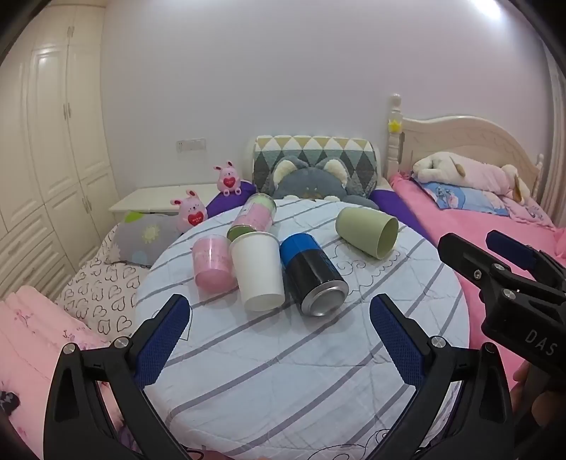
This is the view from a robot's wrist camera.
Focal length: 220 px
Depth order question: does the point at 302,317 come after the point at 373,402 going away from the camera? yes
What depth would a depth sensor at the camera report for the point at 448,226 (centimetres)? Tell me briefly. Close to 69.8 centimeters.
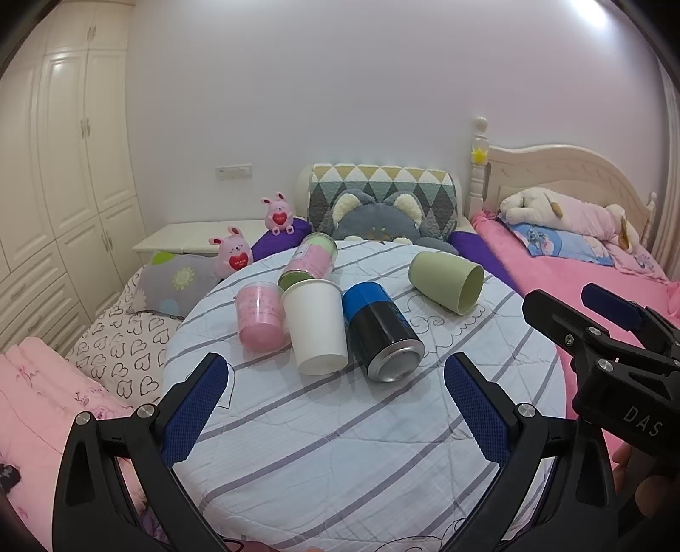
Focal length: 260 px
Depth order question: does the point at 402,443 come after the point at 494,426 going away from the camera? yes
What depth would a depth sensor at the camera report for the point at 251,78 (centimetres)? Tell me briefly. Close to 103.8 centimeters.
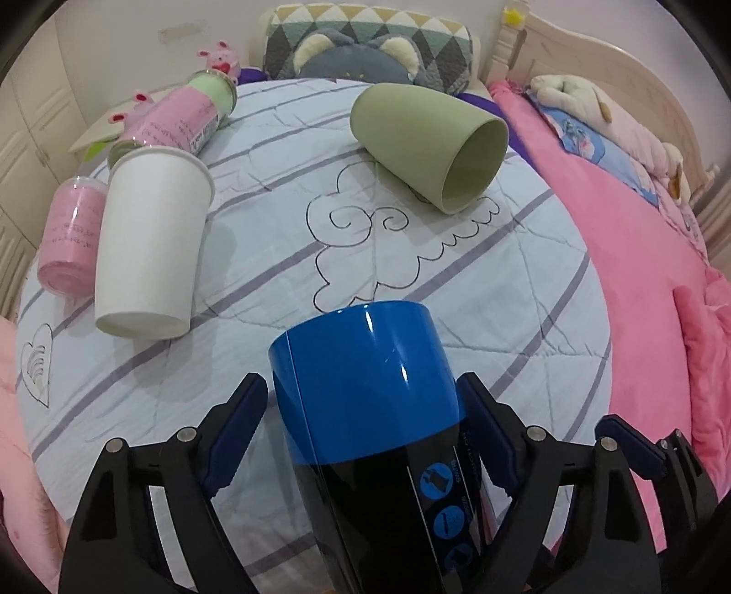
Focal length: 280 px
Depth order question: does the point at 367,277 come after the point at 242,497 going away from the camera? yes
What depth would a depth sensor at the camera report for the point at 192,112 (centimetres)? Tell me briefly. Close to 16.2 centimeters.
